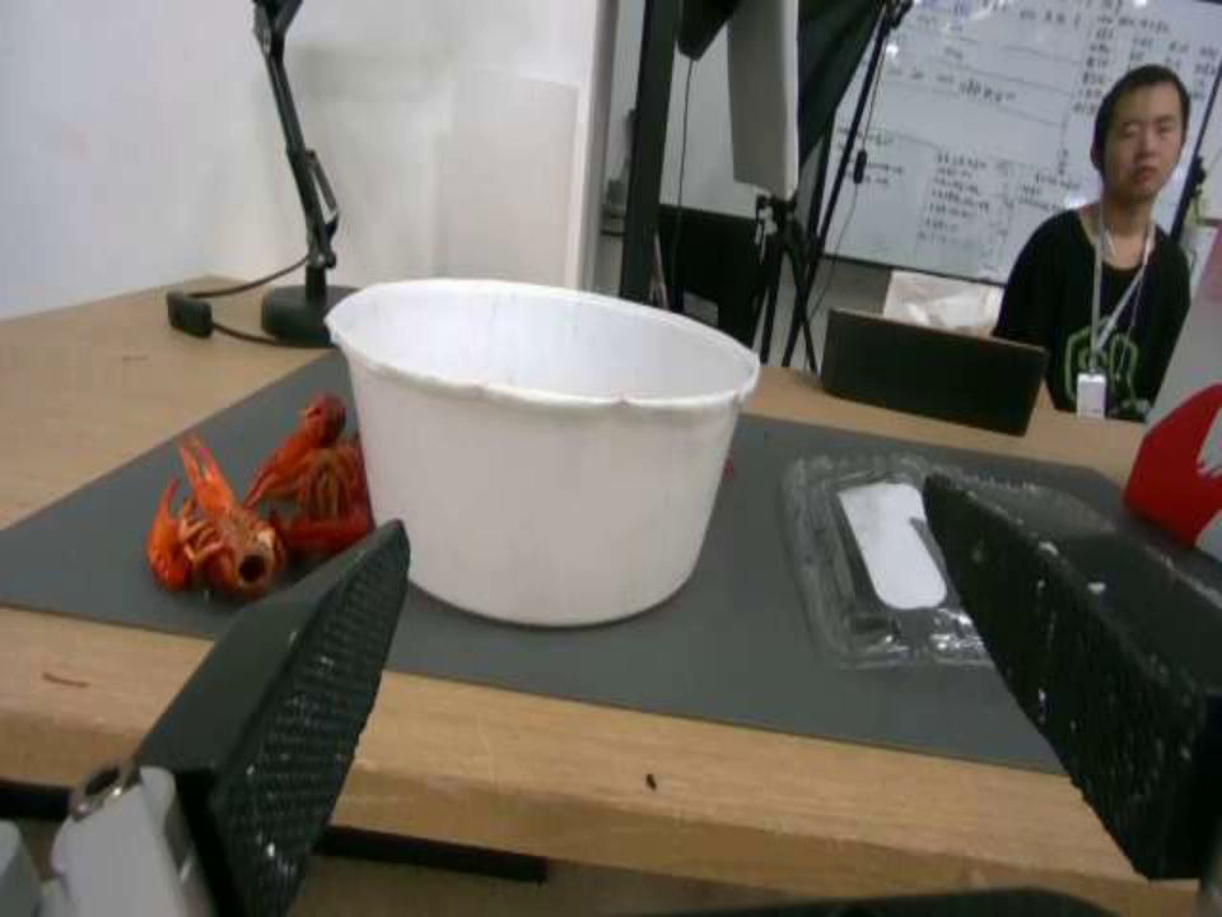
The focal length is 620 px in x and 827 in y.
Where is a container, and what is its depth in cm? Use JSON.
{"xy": [549, 428], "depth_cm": 24.5}
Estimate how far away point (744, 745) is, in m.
0.24
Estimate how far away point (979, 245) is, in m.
2.51
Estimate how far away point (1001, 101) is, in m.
2.34
